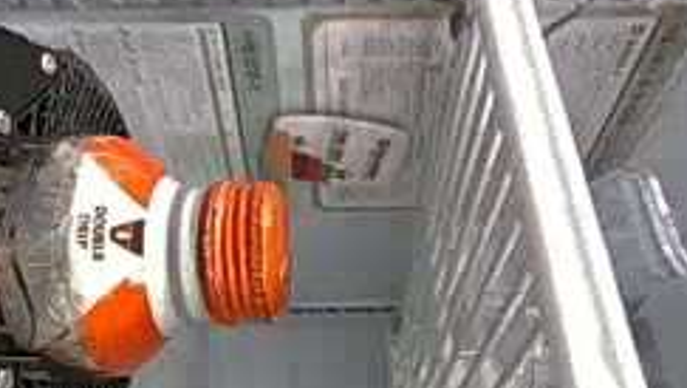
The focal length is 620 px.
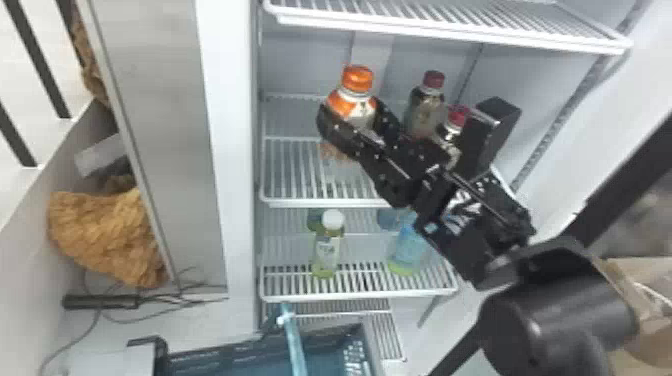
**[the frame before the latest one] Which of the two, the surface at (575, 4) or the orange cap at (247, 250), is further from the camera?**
The surface at (575, 4).

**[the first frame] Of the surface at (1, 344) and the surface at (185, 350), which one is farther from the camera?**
The surface at (185, 350).

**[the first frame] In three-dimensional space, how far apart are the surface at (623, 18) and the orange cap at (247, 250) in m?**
0.198 m.

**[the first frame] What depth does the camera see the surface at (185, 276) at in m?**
0.149 m.

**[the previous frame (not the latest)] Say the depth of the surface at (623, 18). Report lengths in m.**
0.263 m.

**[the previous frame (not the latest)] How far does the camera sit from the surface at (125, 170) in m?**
0.150 m.

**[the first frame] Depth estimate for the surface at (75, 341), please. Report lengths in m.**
0.138 m.

